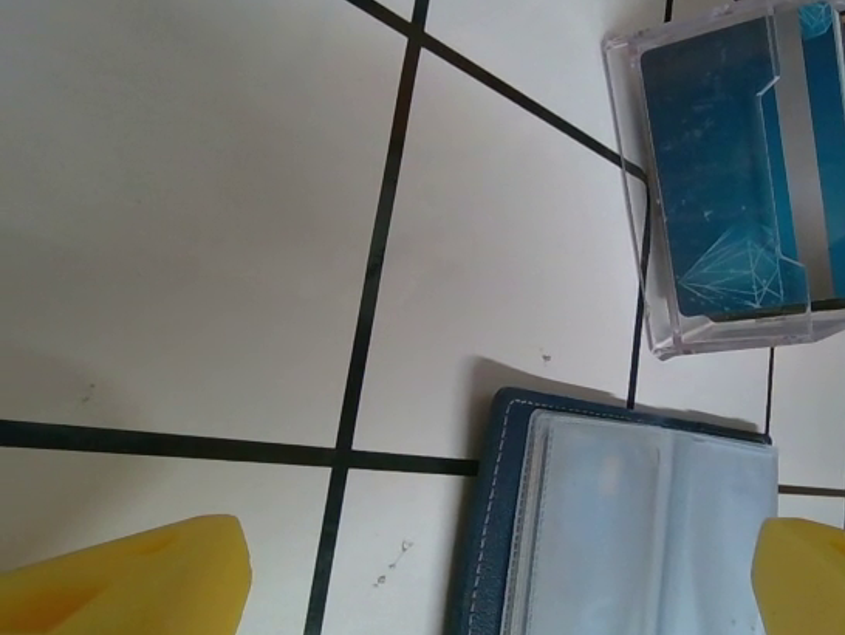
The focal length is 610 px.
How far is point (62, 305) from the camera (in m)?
0.10
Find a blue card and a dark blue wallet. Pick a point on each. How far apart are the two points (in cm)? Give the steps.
Blue card: pixel (721, 164), depth ≈ 19.0 cm
Dark blue wallet: pixel (496, 550), depth ≈ 14.8 cm
Difference across the image ≈ 12.6 cm
Depth difference = 19.0 - 14.8 = 4.2 cm
Straight-line distance = √(difference across the image² + depth difference²) = √(12.6² + 4.2²) = 13.3 cm
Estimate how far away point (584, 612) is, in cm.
16.5
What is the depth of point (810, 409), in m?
0.29
